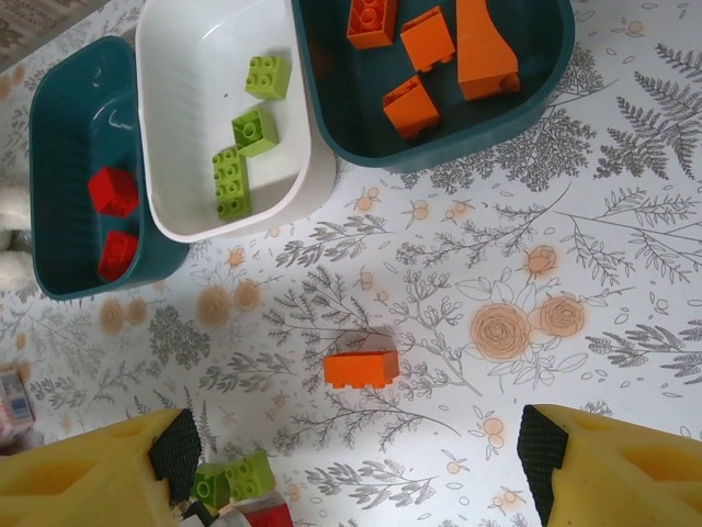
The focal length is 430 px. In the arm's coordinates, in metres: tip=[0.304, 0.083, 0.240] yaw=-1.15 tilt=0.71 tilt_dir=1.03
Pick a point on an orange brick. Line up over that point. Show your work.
Orange brick: pixel (354, 368)
Going straight down, the gripper lands at: (499, 349)
Offset right in the image ≈ -0.097 m
Offset up in the image ≈ -0.013 m
Image right, in the arm's axes = (cos(yaw), sin(yaw)) = (cos(-1.15), sin(-1.15)) = (0.408, -0.913)
Image up, in the arm's axes = (-sin(yaw), cos(yaw)) = (0.913, 0.408)
Move = offset right × image right + offset up × image up = -0.097 × (0.408, -0.913) + (-0.013) × (0.913, 0.408) = (-0.051, 0.083) m
New position = tip + move = (0.304, 0.083) + (-0.051, 0.083) = (0.253, 0.166) m
Length of the move = √((-0.051)² + 0.083²) = 0.097 m
Lined up before moving (within 0.02 m)? 0.097 ≥ 0.02, so no
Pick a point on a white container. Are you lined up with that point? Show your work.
White container: pixel (195, 44)
Going straight down, the gripper lands at: (499, 349)
Offset right in the image ≈ -0.267 m
Offset up in the image ≈ 0.292 m
Image right, in the arm's axes = (cos(yaw), sin(yaw)) = (cos(-1.15), sin(-1.15)) = (0.408, -0.913)
Image up, in the arm's axes = (-sin(yaw), cos(yaw)) = (0.913, 0.408)
Move = offset right × image right + offset up × image up = -0.267 × (0.408, -0.913) + 0.292 × (0.913, 0.408) = (0.158, 0.363) m
New position = tip + move = (0.304, 0.083) + (0.158, 0.363) = (0.462, 0.446) m
Length of the move = √(0.158² + 0.363²) = 0.396 m
Lined up (within 0.02 m)? 0.396 ≥ 0.02, so no
